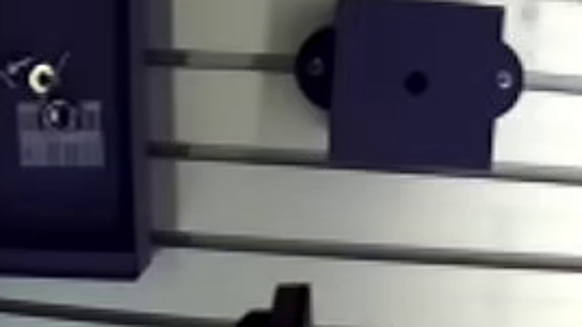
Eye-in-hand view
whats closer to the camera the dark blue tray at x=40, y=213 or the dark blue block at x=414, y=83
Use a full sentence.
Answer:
Checking the dark blue tray at x=40, y=213 against the dark blue block at x=414, y=83, the one with less depth is the dark blue block.
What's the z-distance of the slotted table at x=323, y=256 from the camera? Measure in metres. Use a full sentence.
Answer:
Judging by eye, the slotted table at x=323, y=256 is 0.460 meters from the camera.
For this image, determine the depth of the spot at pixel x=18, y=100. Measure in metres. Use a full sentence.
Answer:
The camera sees the spot at pixel x=18, y=100 at a depth of 0.451 meters.
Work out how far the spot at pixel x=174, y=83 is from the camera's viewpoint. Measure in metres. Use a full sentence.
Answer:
From the lens, the spot at pixel x=174, y=83 is about 0.447 meters away.
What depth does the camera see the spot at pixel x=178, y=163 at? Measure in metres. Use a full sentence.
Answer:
The image puts the spot at pixel x=178, y=163 at a depth of 0.456 meters.
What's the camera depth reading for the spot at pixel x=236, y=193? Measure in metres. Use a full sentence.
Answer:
Looking through the camera, the spot at pixel x=236, y=193 is about 0.456 meters away.
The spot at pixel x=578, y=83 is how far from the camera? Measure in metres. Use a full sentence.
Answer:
From the viewpoint of this photo, the spot at pixel x=578, y=83 is 0.433 meters away.
